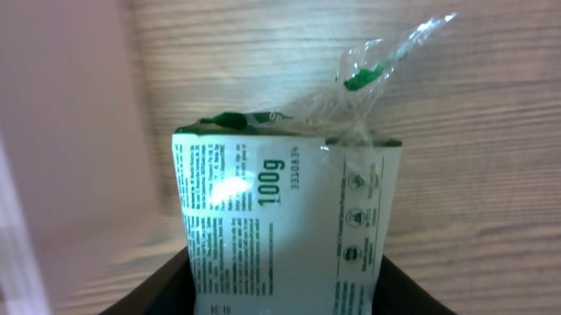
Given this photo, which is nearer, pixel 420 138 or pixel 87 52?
pixel 87 52

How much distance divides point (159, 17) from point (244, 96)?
76 millimetres

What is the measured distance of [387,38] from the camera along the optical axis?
0.564ft

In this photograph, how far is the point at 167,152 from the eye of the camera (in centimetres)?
20.4

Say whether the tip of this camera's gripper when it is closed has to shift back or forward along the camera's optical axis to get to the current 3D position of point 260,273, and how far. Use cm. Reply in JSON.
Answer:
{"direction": "back", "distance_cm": 2.5}

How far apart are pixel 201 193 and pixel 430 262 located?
7.53 inches

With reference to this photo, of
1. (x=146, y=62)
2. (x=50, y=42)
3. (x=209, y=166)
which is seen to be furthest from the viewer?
(x=146, y=62)

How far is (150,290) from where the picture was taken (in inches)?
2.46

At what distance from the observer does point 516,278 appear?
19.2cm

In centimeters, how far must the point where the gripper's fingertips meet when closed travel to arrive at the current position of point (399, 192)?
12.5

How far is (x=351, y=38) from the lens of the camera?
17.4 centimetres

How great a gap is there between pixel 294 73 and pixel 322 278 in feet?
0.461

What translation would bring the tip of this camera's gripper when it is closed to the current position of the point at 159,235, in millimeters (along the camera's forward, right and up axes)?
(123, -91, -26)

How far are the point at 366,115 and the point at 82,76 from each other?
164mm

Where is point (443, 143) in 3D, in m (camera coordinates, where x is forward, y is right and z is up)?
(0.180, 0.106, 0.008)

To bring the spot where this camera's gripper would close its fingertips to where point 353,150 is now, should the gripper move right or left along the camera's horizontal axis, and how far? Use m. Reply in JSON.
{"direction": "right", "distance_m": 0.016}

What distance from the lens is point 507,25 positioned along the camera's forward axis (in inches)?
6.42

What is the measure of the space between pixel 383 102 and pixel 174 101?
0.139 metres

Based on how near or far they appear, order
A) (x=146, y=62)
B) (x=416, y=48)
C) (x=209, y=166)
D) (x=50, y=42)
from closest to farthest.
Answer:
(x=209, y=166) → (x=50, y=42) → (x=416, y=48) → (x=146, y=62)

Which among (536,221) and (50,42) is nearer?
(50,42)

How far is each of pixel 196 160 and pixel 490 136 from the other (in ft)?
0.618

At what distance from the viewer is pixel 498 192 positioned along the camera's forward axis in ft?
0.597

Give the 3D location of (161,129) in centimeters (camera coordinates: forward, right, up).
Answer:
(20.0, -8.2, 1.9)

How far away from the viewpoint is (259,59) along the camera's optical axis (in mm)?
183

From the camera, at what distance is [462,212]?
187 millimetres

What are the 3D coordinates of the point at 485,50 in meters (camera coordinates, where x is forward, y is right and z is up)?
(0.167, 0.123, 0.063)
